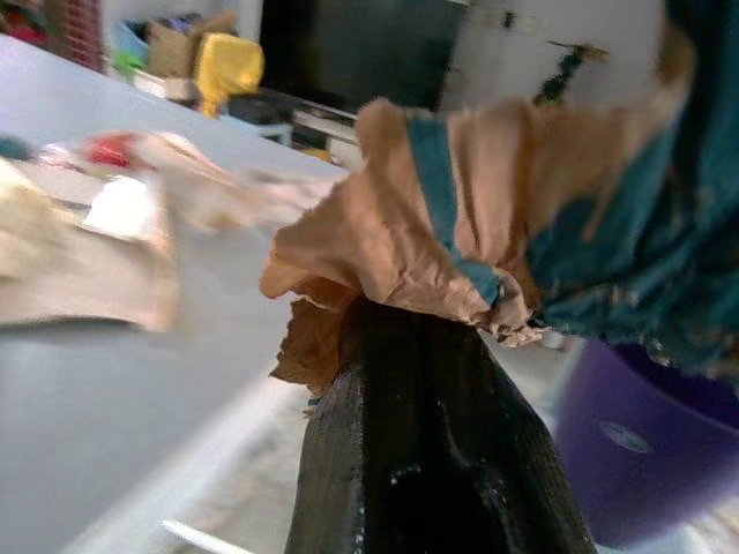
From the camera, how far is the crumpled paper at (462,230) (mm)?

70 mm.

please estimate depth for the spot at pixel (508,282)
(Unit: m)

0.072 m.

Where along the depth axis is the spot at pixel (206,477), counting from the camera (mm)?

219 mm.

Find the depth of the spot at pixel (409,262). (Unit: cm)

7.0 cm.

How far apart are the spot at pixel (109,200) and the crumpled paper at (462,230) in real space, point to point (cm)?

33.5 cm.

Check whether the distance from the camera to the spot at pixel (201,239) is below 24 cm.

No.

